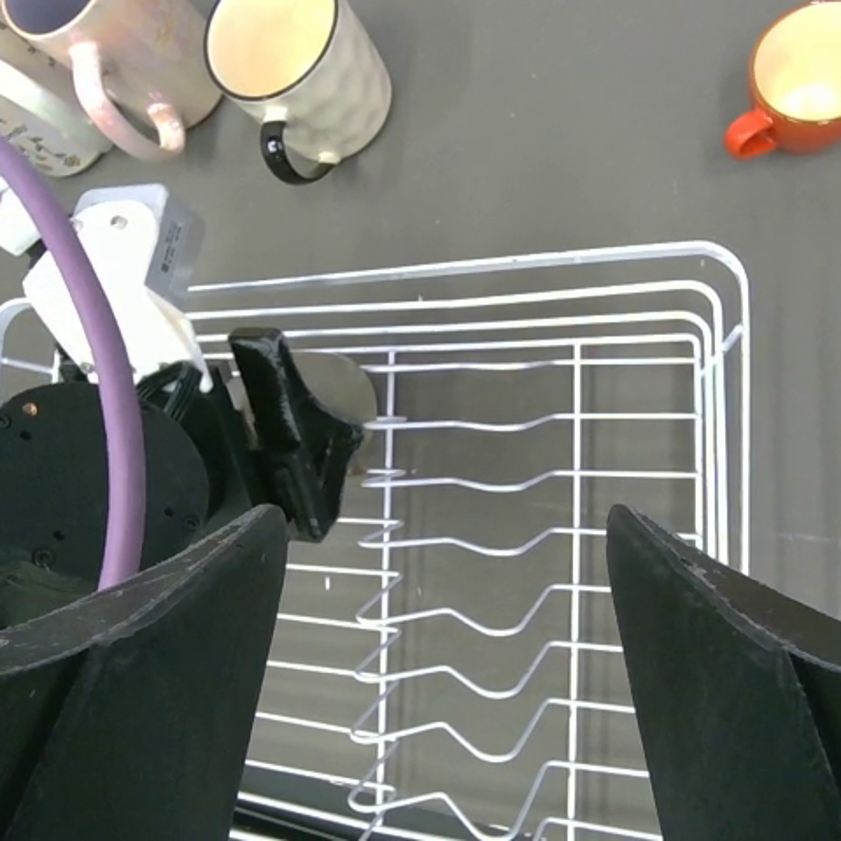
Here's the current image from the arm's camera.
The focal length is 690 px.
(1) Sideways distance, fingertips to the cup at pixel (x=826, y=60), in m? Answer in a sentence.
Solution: The TCP must translate sideways to align with the cup at pixel (x=826, y=60), by 0.179 m to the right.
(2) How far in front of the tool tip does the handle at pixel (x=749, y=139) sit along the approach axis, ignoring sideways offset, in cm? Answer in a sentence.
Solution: The remaining forward travel before the fingers are even with the handle at pixel (x=749, y=139) is 24.4 cm.
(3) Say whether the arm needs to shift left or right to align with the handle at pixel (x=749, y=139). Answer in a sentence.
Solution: From the hand's current position, the handle at pixel (x=749, y=139) is to the right.
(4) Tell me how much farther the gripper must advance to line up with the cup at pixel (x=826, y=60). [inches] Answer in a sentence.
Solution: Along the gripper's pointing direction, the cup at pixel (x=826, y=60) lies ahead of the fingertips by 10.4 in.
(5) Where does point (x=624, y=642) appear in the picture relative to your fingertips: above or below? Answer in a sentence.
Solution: Point (x=624, y=642) appears below the fingertips in the picture.
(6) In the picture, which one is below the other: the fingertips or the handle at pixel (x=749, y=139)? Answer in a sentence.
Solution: In the picture, the fingertips are below the handle at pixel (x=749, y=139).
